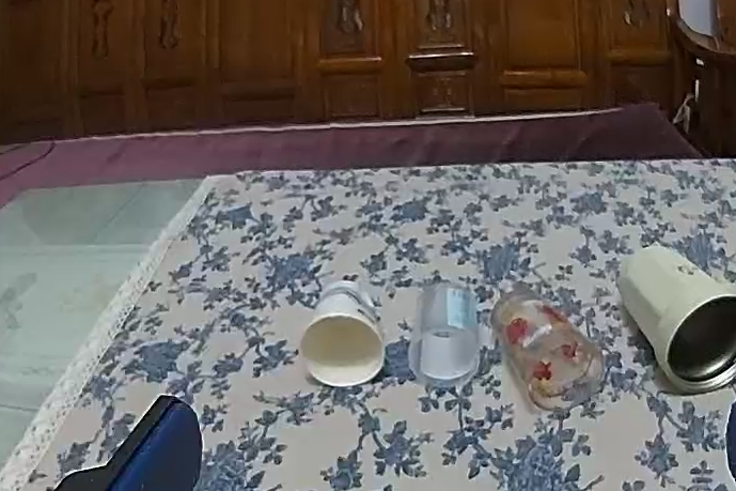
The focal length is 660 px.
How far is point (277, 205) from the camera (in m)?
0.866
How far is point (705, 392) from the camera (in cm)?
51.4
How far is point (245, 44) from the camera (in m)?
1.574
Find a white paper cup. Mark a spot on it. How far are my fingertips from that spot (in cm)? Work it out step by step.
Where the fingertips would meet: pixel (464, 384), depth ≈ 13.1 cm
White paper cup: pixel (345, 337), depth ≈ 52.9 cm
Forward = object depth - fingertip depth = 52.9 - 13.1 = 39.8 cm
Right of the fingertips ≈ -9.9 cm
Down from the fingertips ≈ 6.8 cm
Straight-line distance = sqrt(forward^2 + right^2 + down^2) = sqrt(39.8^2 + (-9.9)^2 + 6.8^2) = 41.6 cm
